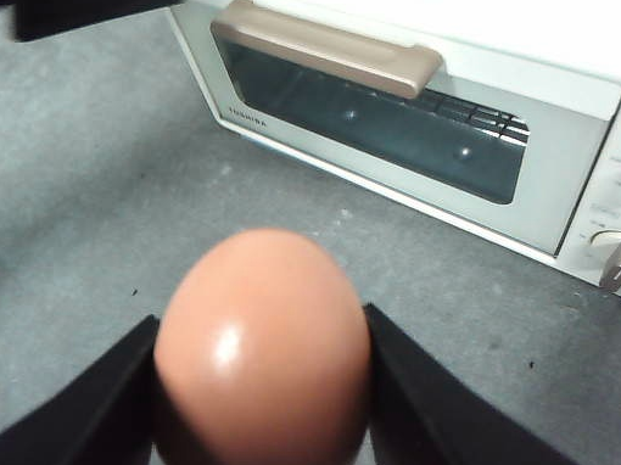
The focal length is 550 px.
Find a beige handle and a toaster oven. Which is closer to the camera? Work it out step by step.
Beige handle: at (387, 67), depth ≈ 28.0 cm
Toaster oven: at (529, 171), depth ≈ 31.3 cm
Depths: 28.0 < 31.3
Closer: beige handle
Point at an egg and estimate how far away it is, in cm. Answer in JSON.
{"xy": [263, 345], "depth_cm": 8.8}
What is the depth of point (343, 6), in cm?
29.4
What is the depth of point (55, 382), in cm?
43.6
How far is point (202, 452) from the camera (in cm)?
8.9
